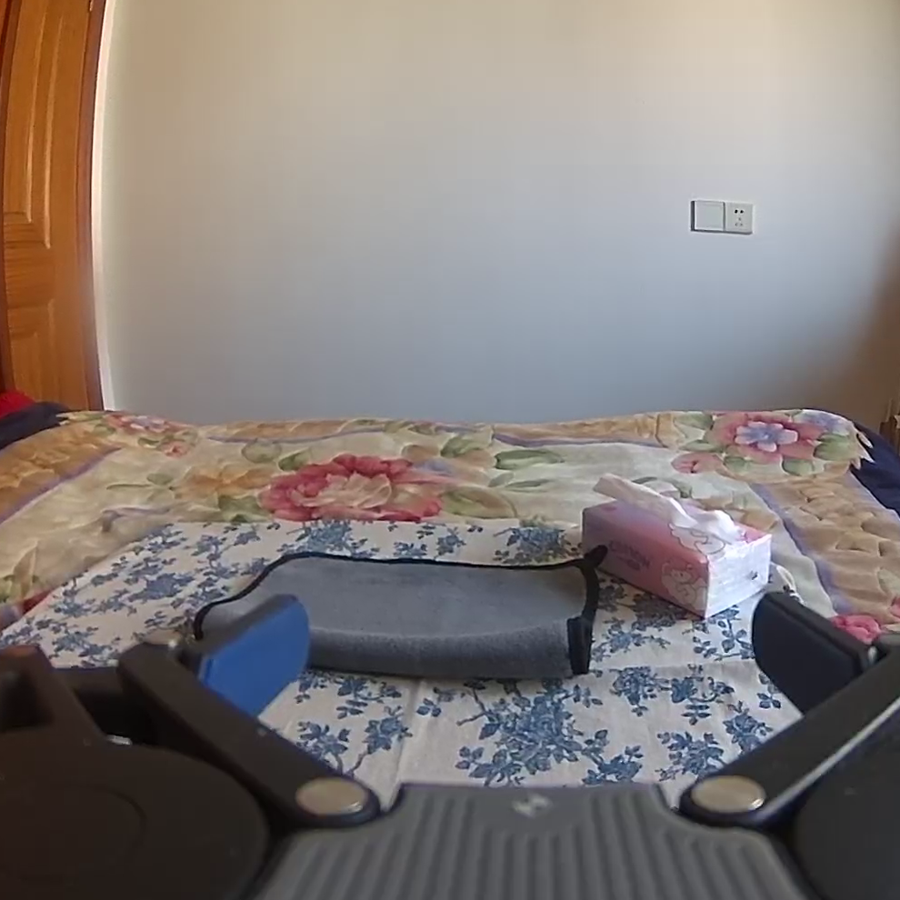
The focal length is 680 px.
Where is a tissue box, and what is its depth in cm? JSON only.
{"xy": [689, 568], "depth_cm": 50.6}
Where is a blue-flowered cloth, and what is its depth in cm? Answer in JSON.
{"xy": [674, 700], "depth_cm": 40.4}
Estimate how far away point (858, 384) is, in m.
1.750
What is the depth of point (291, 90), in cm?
161.9
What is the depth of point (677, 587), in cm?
52.2
